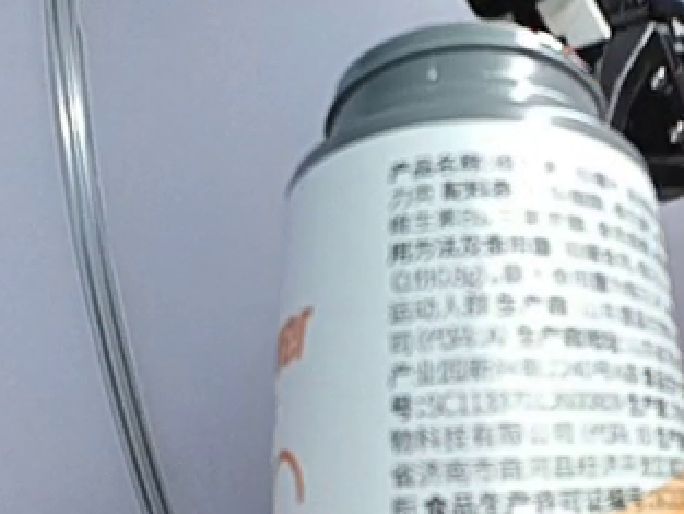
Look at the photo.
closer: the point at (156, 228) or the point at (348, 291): point at (348, 291)
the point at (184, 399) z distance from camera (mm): 932
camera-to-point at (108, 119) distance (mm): 925
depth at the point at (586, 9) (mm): 274
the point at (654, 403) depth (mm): 71
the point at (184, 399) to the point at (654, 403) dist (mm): 909
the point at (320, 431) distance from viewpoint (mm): 75
